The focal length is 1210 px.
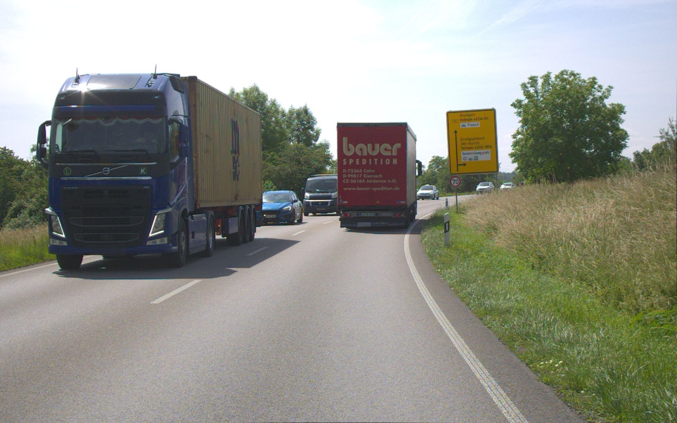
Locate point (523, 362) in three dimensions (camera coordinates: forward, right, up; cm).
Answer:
(1081, 168, -138)

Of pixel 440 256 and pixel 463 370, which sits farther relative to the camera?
pixel 440 256

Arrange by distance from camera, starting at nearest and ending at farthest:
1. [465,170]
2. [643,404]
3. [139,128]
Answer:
[643,404] < [139,128] < [465,170]

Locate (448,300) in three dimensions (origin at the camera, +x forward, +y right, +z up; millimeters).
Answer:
(16971, 1579, -1298)

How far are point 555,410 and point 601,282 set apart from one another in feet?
32.5

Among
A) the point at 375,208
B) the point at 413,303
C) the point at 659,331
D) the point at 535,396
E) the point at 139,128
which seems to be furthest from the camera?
the point at 375,208

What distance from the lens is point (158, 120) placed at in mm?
23956

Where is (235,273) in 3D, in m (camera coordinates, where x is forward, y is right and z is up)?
(22.01, -1.85, -1.21)

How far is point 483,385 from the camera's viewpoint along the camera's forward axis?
31.3 ft

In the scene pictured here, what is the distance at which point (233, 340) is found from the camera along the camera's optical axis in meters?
12.3

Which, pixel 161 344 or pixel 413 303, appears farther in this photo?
pixel 413 303

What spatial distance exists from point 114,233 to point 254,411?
16.1 metres

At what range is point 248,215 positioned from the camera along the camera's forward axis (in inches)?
1303

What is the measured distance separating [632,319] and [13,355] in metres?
6.90

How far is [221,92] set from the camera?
1136 inches

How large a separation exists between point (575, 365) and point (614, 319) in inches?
155

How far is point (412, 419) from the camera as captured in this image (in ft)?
26.4

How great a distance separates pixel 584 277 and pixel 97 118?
10.6 metres

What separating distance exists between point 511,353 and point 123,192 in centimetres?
1378

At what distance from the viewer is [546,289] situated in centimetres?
1724

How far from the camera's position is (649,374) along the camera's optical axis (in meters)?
9.33

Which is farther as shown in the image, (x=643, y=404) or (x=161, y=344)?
(x=161, y=344)

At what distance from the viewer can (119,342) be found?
39.7 feet
